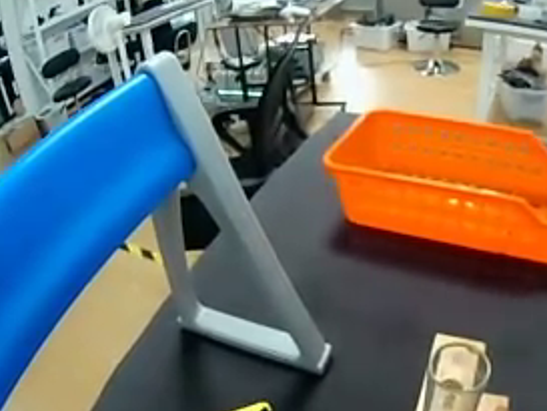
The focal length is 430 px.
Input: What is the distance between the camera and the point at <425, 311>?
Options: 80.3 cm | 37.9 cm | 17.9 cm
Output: 37.9 cm
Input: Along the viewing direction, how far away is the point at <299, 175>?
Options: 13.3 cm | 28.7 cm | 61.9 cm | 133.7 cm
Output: 61.9 cm
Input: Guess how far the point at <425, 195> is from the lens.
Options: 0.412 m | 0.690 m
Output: 0.412 m
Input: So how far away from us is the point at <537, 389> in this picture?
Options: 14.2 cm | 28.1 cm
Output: 28.1 cm
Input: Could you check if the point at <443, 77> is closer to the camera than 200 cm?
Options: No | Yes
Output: No
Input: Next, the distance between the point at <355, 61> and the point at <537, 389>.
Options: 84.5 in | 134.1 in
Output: 134.1 in
